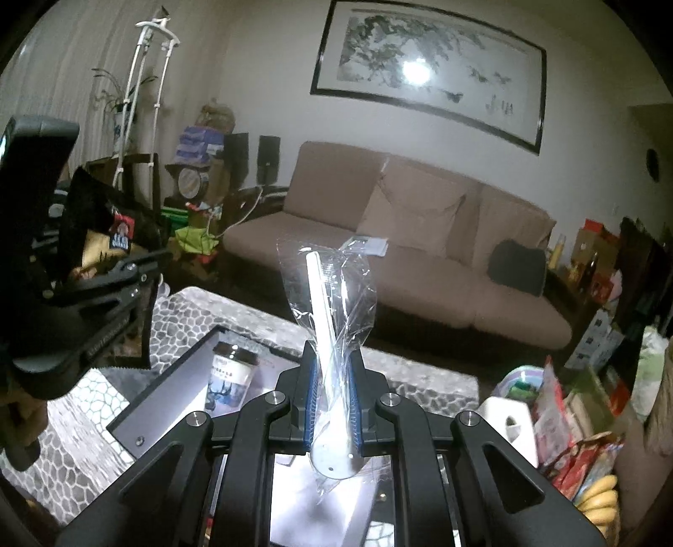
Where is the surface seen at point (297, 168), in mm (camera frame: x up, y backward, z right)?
(735, -1610, -224)

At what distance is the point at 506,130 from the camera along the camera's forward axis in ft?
4.090

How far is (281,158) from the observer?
1766mm

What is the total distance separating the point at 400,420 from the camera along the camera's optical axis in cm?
6.6

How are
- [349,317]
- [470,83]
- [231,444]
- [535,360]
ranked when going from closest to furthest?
[231,444]
[349,317]
[535,360]
[470,83]

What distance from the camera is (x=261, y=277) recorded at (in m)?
1.212

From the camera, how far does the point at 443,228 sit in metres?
1.342

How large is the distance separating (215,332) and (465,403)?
1.806ft

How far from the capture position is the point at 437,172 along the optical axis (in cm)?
137.9

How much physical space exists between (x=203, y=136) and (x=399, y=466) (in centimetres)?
203.2

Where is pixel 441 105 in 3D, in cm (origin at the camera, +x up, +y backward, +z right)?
(116.0, -133.1, 74.2)

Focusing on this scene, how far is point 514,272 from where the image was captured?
1.184 m

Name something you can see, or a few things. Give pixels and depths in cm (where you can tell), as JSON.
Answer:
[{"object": "white tissue box", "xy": [509, 425], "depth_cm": 32.7}, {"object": "clear plastic sleeve", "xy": [326, 320]}, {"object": "brown sofa", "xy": [421, 253], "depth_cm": 136.1}, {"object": "white-labelled jar", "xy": [231, 375], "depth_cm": 35.2}]

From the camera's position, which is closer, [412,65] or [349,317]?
[349,317]

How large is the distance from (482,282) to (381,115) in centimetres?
124.6

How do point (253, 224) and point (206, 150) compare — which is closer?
point (253, 224)

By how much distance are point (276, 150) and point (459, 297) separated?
1.504 metres

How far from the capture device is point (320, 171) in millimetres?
1543
